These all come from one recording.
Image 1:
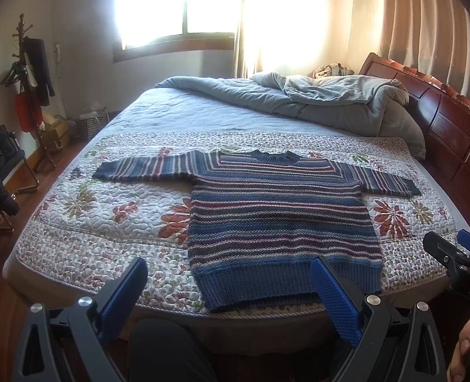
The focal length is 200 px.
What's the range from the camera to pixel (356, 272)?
0.357 m
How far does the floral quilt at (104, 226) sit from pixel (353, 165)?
0.848 m
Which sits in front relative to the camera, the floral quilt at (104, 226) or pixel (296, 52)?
the floral quilt at (104, 226)
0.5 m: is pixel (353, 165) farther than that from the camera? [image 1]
yes
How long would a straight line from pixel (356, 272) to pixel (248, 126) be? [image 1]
0.795 m
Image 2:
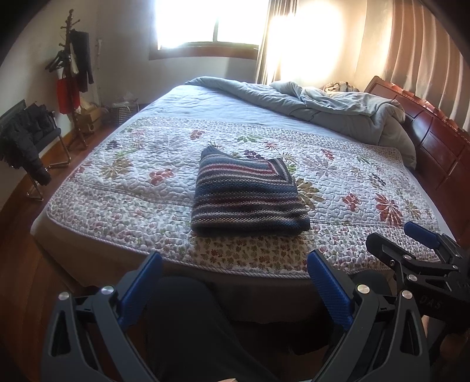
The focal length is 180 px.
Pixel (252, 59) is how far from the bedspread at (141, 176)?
1.910 m
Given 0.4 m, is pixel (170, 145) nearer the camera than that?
no
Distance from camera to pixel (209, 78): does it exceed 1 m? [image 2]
yes
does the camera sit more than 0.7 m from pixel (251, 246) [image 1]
no
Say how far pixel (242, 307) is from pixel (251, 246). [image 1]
0.133 m
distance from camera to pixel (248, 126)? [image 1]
0.952 m
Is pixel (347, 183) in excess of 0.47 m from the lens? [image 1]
yes
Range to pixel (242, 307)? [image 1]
0.316 m
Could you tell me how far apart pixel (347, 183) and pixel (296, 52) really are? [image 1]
1.688 m
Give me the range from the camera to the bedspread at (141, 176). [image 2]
0.469 m
